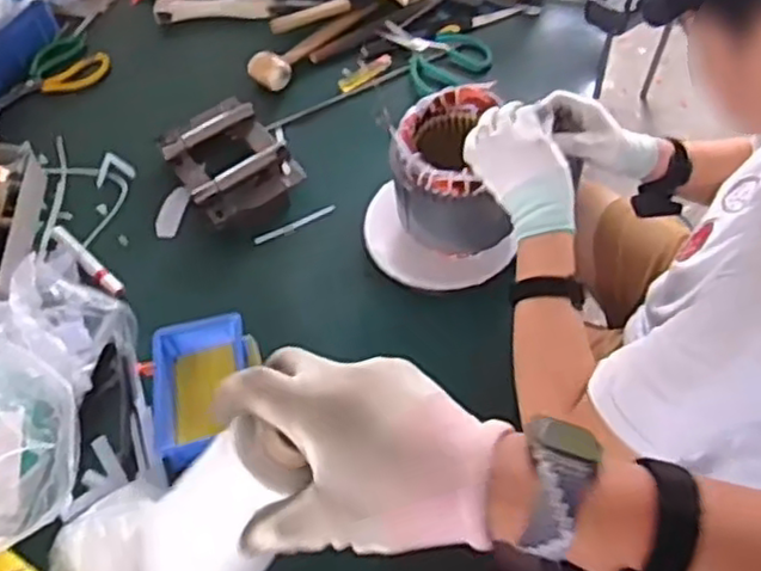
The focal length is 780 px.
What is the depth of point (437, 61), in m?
1.179
